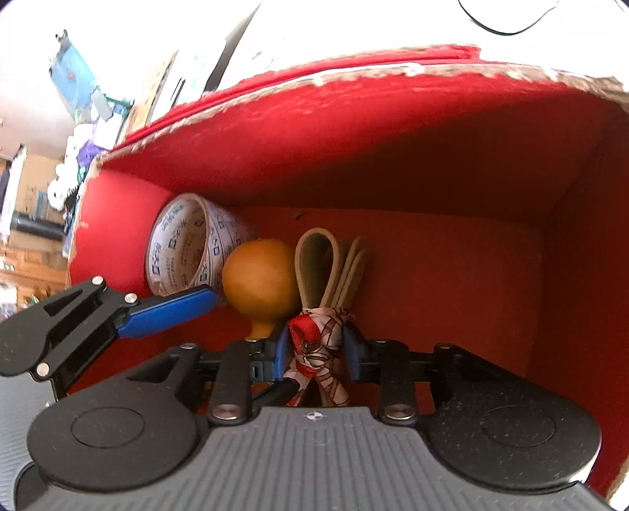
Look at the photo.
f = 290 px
(1) how far away is point <400, 313> from the camera in this shot
Report lengths in centimeters. Reply in plain English.
Solution: Approximately 17.7 cm.
(2) Tell me how far into the scene point <166, 62> sits, measured from the camera. Report lengths in centimeters. Reply in plain English.
Solution: 39.6 cm.
(3) Find the real distance, not the image one, between point <400, 313> and point <376, 466>. Report lengths in centimeters. Reply in plain English.
Solution: Roughly 14.3 cm.
(4) What is the distance between the camera and point <184, 390>? Report lengths in centimeters. Reply in plain English.
Solution: 6.4 cm or so.
(5) Tell me how far it is between point <184, 390> and point <504, 326>. Report lengths in centimeters. Reply in plain English.
Solution: roughly 16.7 cm
